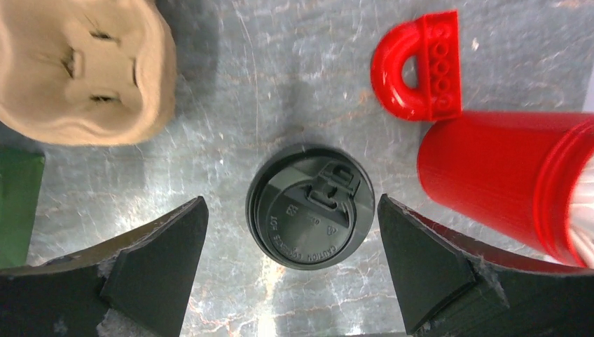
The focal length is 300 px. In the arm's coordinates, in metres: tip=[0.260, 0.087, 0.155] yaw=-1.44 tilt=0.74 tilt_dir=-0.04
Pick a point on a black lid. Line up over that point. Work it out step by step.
Black lid: at (310, 203)
Going straight down, the gripper lands at: (282, 185)
Offset right in the image ~ 0.019 m
Offset up in the image ~ -0.013 m
Image right, in the arm's axes = (cos(yaw), sin(yaw)) = (cos(-1.44), sin(-1.44)) = (0.130, -0.991)
Image up, in the arm's axes = (-sin(yaw), cos(yaw)) = (0.991, 0.130)
Move = offset right * image right + offset up * image up = 0.019 * (0.130, -0.991) + (-0.013) * (0.991, 0.130) = (-0.010, -0.021) m
New position = tip + move = (0.260, 0.087) + (-0.010, -0.021) = (0.250, 0.066) m
Distance to move = sqrt((-0.010)**2 + (-0.021)**2) = 0.023 m
Already lined up (within 0.02 m)? 0.023 >= 0.02, so no
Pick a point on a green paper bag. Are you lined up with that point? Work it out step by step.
Green paper bag: at (21, 164)
Going straight down, the gripper lands at: (282, 185)
Offset right in the image ~ -0.202 m
Offset up in the image ~ 0.005 m
Image right, in the arm's axes = (cos(yaw), sin(yaw)) = (cos(-1.44), sin(-1.44)) = (0.130, -0.991)
Image up, in the arm's axes = (-sin(yaw), cos(yaw)) = (0.991, 0.130)
Move = offset right * image right + offset up * image up = -0.202 * (0.130, -0.991) + 0.005 * (0.991, 0.130) = (-0.021, 0.201) m
New position = tip + move = (0.260, 0.087) + (-0.021, 0.201) = (0.239, 0.288) m
Distance to move = sqrt((-0.021)**2 + 0.201**2) = 0.202 m
Lined up (within 0.02 m)? 0.202 >= 0.02, so no
